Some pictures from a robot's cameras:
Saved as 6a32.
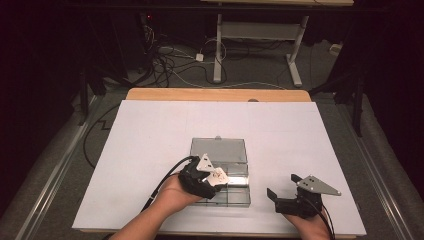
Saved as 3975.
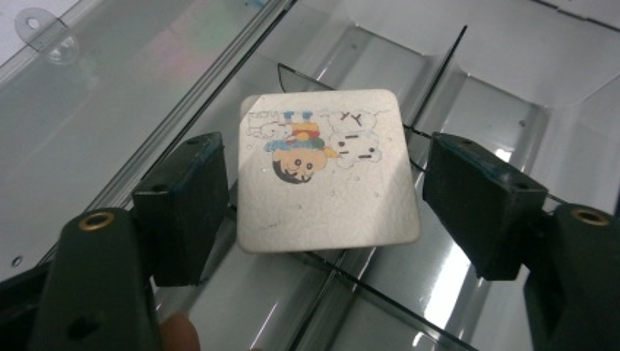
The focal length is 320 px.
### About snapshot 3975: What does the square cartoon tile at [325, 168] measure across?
5.3 cm

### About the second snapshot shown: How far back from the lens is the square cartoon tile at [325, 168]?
9.9 cm

